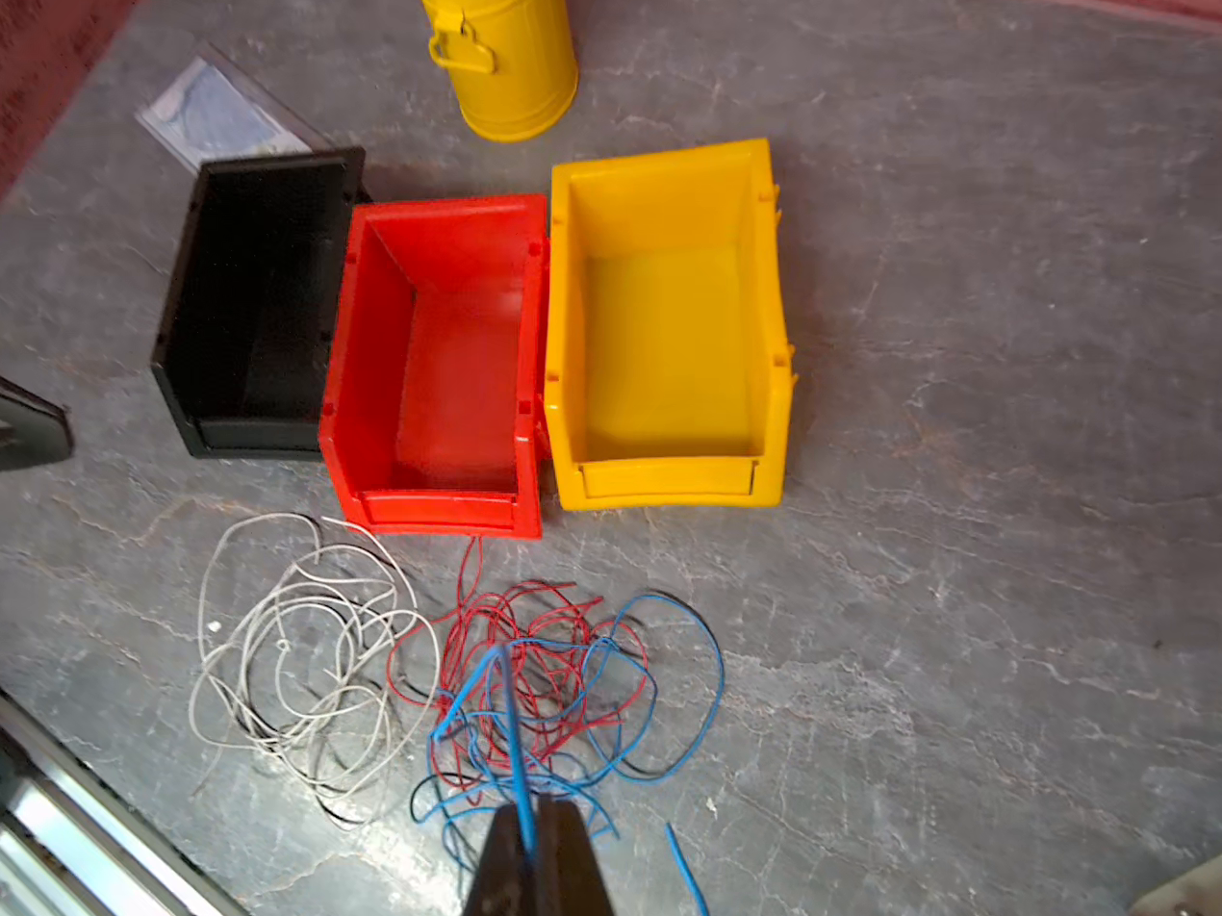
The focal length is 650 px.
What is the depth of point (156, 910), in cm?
39.0
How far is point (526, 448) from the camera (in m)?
0.339
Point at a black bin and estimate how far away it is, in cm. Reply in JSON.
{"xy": [255, 289], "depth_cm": 47.9}
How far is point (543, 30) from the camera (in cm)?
41.9
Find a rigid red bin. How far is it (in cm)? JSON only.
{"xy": [428, 433], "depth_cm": 43.1}
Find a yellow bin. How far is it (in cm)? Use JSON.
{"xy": [498, 44], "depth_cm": 41.0}
